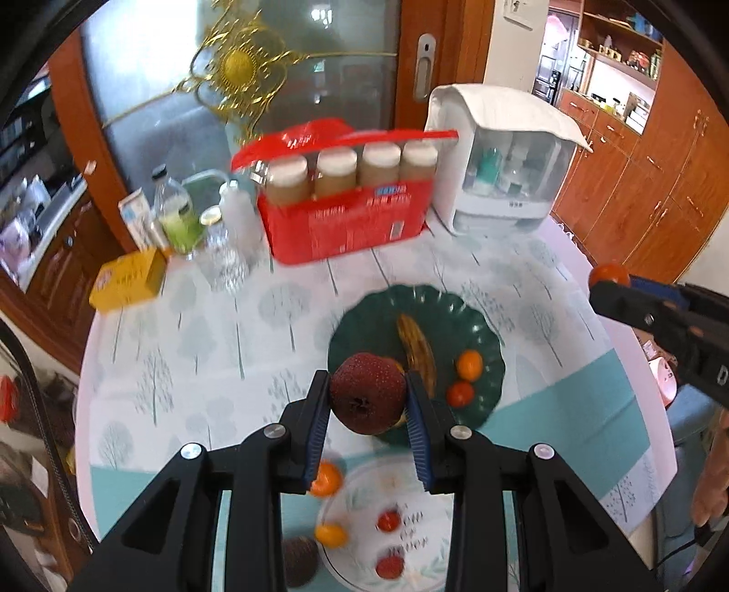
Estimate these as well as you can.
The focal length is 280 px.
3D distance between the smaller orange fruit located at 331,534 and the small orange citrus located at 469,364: 26.9 centimeters
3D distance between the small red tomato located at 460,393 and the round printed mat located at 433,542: 20.0 centimeters
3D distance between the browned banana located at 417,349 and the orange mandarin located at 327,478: 19.3 centimeters
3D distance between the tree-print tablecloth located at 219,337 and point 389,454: 30.2 centimeters
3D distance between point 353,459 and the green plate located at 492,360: 23.1 centimeters
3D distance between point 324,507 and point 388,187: 44.0 centimeters
